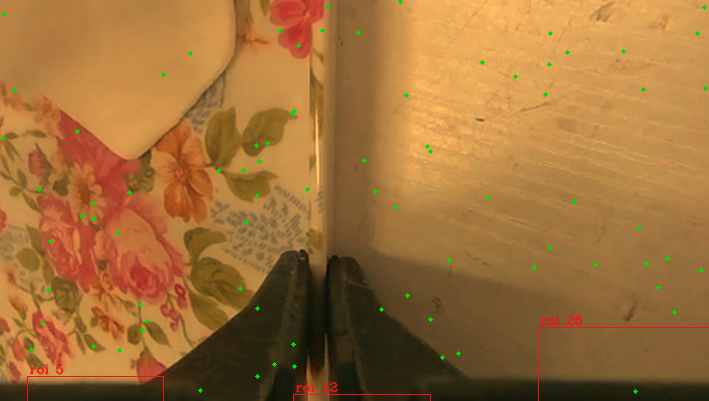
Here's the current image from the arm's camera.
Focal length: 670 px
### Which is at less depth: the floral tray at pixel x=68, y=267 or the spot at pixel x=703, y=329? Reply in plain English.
Of the floral tray at pixel x=68, y=267 and the spot at pixel x=703, y=329, the shallower in depth is the spot at pixel x=703, y=329.

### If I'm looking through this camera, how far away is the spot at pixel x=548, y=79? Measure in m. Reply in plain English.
In this image, the depth of the spot at pixel x=548, y=79 is roughly 0.117 m.

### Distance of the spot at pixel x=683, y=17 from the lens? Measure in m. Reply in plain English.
Along the camera's viewing axis, the spot at pixel x=683, y=17 is 0.104 m out.

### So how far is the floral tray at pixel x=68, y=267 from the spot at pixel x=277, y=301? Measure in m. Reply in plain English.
Going straight from the floral tray at pixel x=68, y=267 to the spot at pixel x=277, y=301 covers 0.115 m.

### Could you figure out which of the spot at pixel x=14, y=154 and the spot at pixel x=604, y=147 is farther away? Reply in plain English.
Ranking the spot at pixel x=14, y=154 and the spot at pixel x=604, y=147 by depth, the farther comes out as the spot at pixel x=14, y=154.

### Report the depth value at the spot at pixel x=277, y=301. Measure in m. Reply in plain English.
Seen from the camera, the spot at pixel x=277, y=301 lies at a depth of 0.112 m.

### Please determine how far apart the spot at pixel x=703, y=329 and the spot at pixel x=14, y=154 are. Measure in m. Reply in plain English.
The spot at pixel x=703, y=329 and the spot at pixel x=14, y=154 are 0.186 m apart.

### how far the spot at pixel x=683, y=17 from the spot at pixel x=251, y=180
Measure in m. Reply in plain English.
The straight-line distance between the spot at pixel x=683, y=17 and the spot at pixel x=251, y=180 is 0.093 m.

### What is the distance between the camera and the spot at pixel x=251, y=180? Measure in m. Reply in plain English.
From the look of it, the spot at pixel x=251, y=180 is 0.154 m from the camera.

